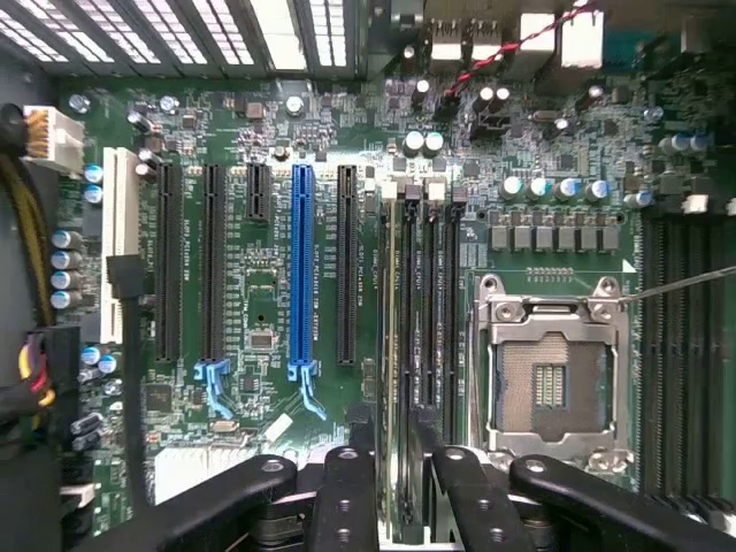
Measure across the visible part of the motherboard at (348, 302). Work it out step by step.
Actual span ≈ 30.9 cm
Endpoints: (56, 306), (725, 298)
Span in pixels = √((725 − 56)² + (306 − 298)²) = 669 px
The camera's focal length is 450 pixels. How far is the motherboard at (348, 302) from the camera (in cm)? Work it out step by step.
Distance = focal length × actual span ÷ span in pixels = 450 × 30.9 ÷ 669 = 20.8 cm
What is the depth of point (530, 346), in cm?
20.9
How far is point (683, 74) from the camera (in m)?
0.216
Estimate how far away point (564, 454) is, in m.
0.207
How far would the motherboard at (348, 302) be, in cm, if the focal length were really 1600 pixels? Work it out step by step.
Distance = focal length × actual span ÷ span in pixels = 1600 × 30.9 ÷ 669 = 73.9 cm
